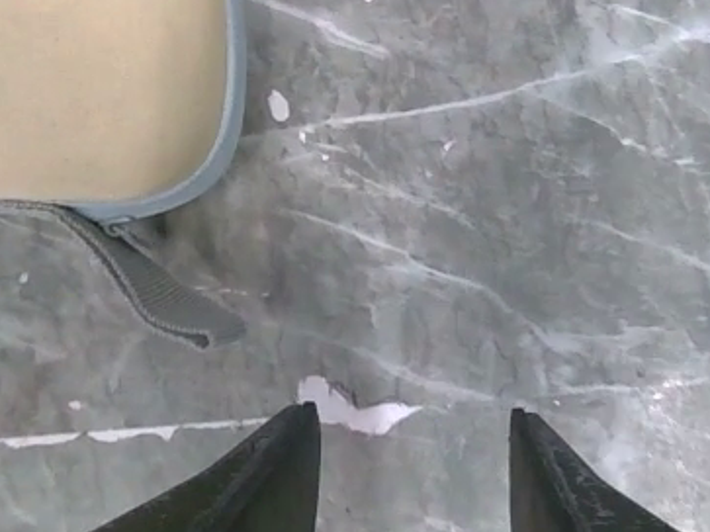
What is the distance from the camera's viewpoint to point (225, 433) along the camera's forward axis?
23.0cm

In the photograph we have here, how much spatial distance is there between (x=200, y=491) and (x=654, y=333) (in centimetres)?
15.8

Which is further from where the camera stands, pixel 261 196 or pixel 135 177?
pixel 261 196

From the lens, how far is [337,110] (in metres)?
0.234

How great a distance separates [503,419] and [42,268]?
0.130 metres

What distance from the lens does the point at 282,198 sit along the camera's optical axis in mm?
233

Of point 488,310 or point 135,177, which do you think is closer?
point 135,177

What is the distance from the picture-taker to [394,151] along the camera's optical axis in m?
0.233

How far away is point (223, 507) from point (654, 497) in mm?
162

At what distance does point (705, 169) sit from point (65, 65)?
0.531 feet

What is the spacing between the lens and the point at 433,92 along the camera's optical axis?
0.233 metres

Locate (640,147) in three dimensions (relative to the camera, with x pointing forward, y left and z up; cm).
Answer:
(22.8, -7.9, 3.3)

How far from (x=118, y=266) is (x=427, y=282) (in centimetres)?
7.9

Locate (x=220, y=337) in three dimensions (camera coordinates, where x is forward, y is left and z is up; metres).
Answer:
(0.223, 0.034, -0.019)

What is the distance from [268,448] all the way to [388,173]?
0.413 ft

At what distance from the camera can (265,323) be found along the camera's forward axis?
9.10 inches

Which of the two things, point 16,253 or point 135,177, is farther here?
point 16,253

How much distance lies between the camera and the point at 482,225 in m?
0.229

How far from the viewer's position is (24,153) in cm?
18.8

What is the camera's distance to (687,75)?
22.9cm

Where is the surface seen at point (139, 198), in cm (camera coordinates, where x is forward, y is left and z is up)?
(19.8, 4.8, 1.5)
